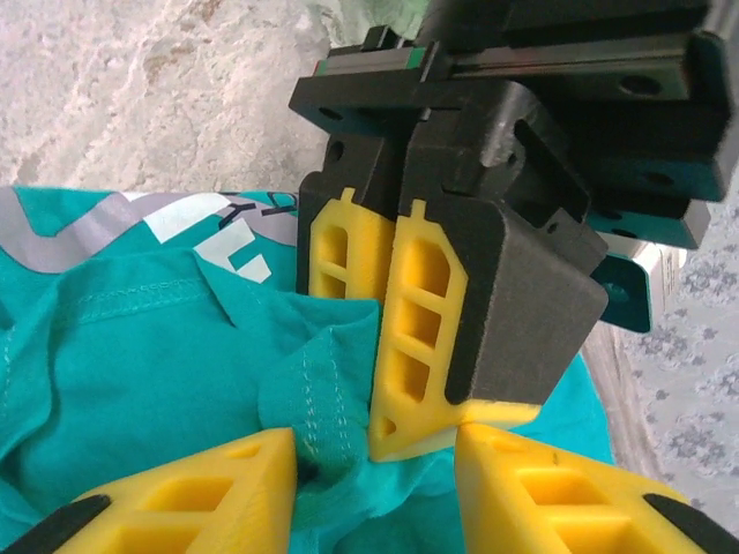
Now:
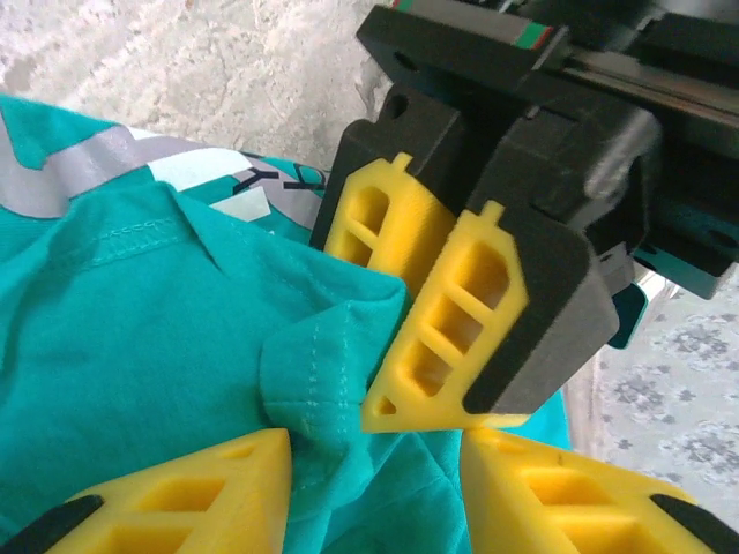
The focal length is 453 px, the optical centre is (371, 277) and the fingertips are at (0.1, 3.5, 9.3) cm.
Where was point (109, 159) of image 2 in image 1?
[111, 221]
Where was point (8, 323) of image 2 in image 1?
[41, 360]
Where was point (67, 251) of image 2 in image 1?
[87, 301]
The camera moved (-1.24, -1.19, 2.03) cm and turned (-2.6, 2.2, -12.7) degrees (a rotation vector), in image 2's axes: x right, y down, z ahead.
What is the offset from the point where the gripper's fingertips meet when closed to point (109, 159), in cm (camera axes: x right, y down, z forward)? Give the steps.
Same point in image 1: (111, 221)
Lens distortion: small
With the camera's turn undone = (111, 221) rotated by (2.6, -2.2, 12.7) degrees = (107, 139)
Shift in y = 139 - 159 = -20 px
Pixels from centre = 139 - 277 = -138 px
Depth = (focal length * move down - pixels from centre * move ahead) / shift = (453 * (-1.19) - (-138) * 2.03) / (-20) = (-539.07 - (-280.14)) / (-20) = -258.93 / (-20) = 12.9 cm
Right of the camera = (x - centre x) * depth / focal length = (109 - 371) * 12.9 / 453 = -7.5 cm
Down from the camera = (y - centre y) * depth / focal length = (159 - 277) * 12.9 / 453 = -3.4 cm
Offset = (right, down, depth) - fingertips = (-7.5, -3.4, 12.9) - (0.1, 3.5, 9.3) = (-7.6, -6.9, 3.6) cm
Between the fingers? no
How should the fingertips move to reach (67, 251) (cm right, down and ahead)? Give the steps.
Same point in image 1: (87, 301)
Lens distortion: small
With the camera's turn undone = (87, 301) rotated by (2.6, -2.2, 12.7) degrees = (66, 214)
Shift in y = 214 - 251 = -37 px
Pixels from centre = 214 - 277 = -63 px
Depth = (focal length * move down - pixels from centre * move ahead) / shift = (453 * (-1.19) - (-63) * 2.03) / (-37) = (-539.07 - (-127.89)) / (-37) = -411.18 / (-37) = 11.1 cm
Right of the camera = (x - centre x) * depth / focal length = (67 - 371) * 11.1 / 453 = -7.4 cm
Down from the camera = (y - centre y) * depth / focal length = (251 - 277) * 11.1 / 453 = -0.6 cm
Offset = (right, down, depth) - fingertips = (-7.4, -0.6, 11.1) - (0.1, 3.5, 9.3) = (-7.5, -4.1, 1.8) cm
Between the fingers? no
